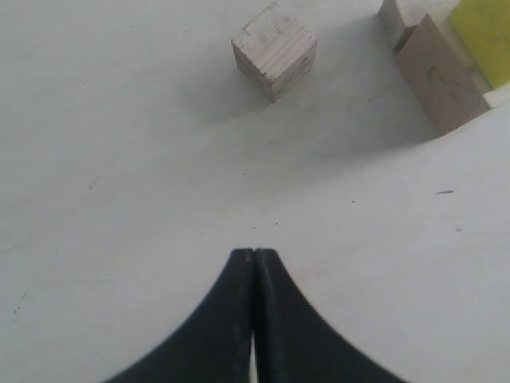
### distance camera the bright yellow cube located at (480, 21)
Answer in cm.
24.7

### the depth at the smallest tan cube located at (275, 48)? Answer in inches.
12.2

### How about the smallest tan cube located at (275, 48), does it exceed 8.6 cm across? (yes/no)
No.

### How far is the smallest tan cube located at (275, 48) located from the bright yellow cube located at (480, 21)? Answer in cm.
14.0

